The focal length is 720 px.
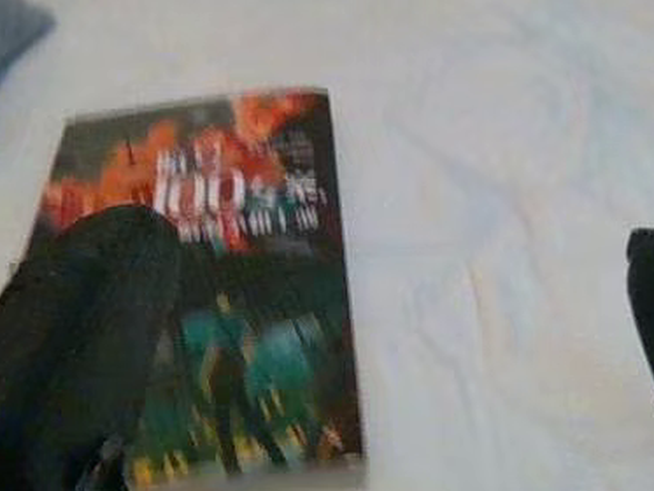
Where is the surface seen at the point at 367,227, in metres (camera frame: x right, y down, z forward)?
(0.019, -0.009, 0.343)

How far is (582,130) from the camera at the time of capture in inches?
14.95

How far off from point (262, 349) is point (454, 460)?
8.2cm

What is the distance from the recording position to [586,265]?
31.9cm

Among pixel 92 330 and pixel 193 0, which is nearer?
pixel 92 330

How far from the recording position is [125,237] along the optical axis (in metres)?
0.09

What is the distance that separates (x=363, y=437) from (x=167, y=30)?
0.32m

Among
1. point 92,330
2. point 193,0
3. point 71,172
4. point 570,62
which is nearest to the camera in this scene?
point 92,330

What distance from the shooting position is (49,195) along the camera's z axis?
349 mm

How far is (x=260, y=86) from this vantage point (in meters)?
0.42

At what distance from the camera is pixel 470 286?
0.32m

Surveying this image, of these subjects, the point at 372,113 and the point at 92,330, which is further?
the point at 372,113

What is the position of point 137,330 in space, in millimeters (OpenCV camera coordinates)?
(-22, 10, 86)

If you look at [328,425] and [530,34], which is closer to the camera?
[328,425]

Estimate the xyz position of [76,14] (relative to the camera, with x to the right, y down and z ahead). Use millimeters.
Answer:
(-175, -161, 493)

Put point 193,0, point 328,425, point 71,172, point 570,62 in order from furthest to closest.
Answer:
point 193,0 → point 570,62 → point 71,172 → point 328,425

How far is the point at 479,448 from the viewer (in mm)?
268

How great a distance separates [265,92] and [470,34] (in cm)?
13.9

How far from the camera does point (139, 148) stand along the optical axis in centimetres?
36.1

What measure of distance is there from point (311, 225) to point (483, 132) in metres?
0.12

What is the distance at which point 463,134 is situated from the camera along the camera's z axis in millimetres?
383

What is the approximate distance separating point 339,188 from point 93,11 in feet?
0.84

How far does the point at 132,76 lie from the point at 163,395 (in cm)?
23.8
